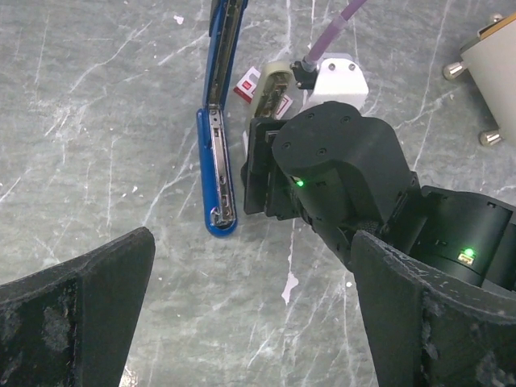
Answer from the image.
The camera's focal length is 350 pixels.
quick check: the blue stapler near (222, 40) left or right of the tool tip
Left.
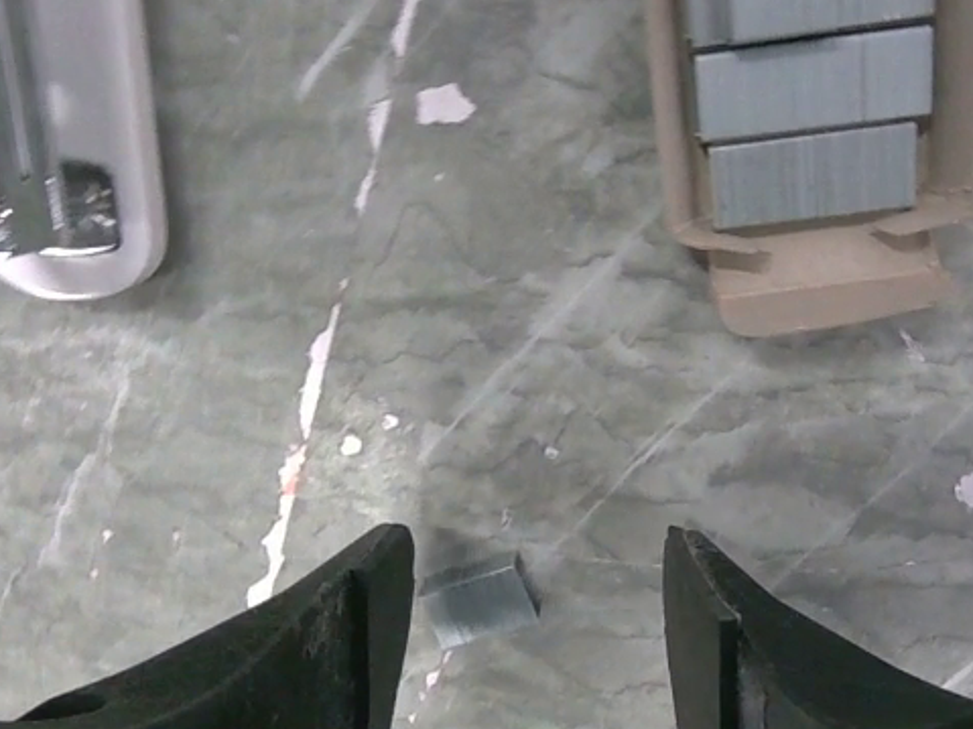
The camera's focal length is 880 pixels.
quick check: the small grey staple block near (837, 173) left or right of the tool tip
Right.
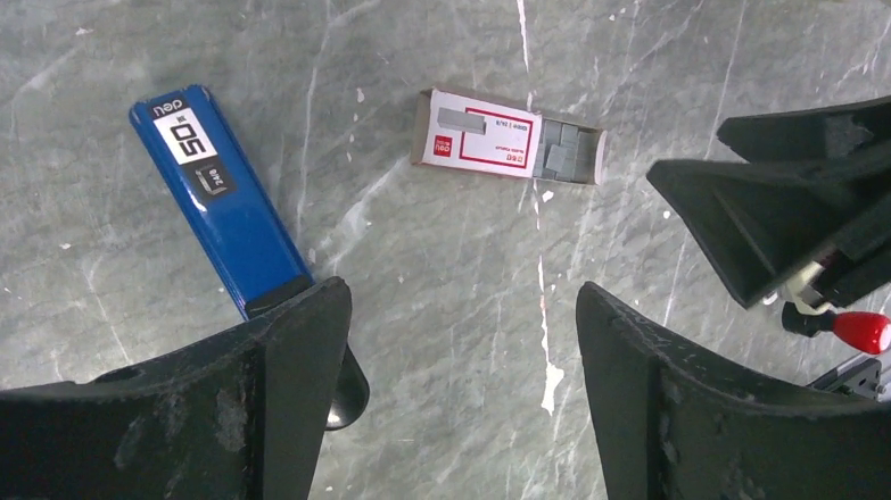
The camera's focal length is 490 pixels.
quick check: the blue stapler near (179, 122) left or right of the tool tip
Left.
